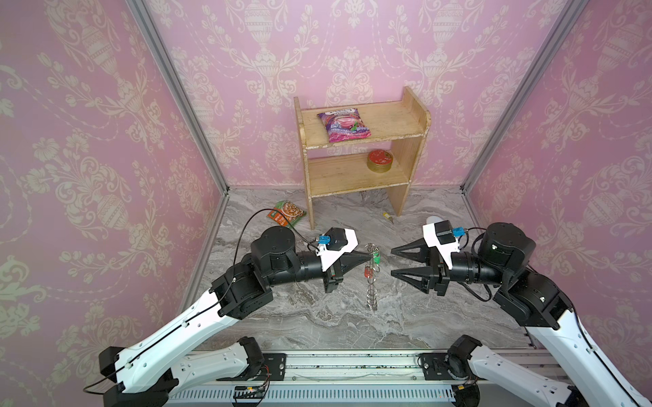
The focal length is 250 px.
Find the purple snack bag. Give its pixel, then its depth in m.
(346, 124), 0.772 m
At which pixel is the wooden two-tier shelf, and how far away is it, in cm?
(380, 147), 108.9 cm
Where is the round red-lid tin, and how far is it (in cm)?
(380, 161), 98.0 cm
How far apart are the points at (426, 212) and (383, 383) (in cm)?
70.3
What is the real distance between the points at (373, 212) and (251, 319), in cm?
65.4
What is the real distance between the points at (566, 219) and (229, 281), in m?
0.934
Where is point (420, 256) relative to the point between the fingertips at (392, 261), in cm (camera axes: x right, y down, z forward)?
6.4, -0.7, 1.6
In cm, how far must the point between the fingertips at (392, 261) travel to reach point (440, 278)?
10.1
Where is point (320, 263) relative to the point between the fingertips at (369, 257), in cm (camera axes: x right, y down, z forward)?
-9.8, 0.1, -5.2
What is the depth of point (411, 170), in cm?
91.9
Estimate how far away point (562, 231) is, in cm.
75.7
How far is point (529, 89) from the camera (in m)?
0.868
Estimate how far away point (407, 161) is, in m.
0.933
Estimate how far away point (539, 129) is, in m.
0.847
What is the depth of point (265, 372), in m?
0.732
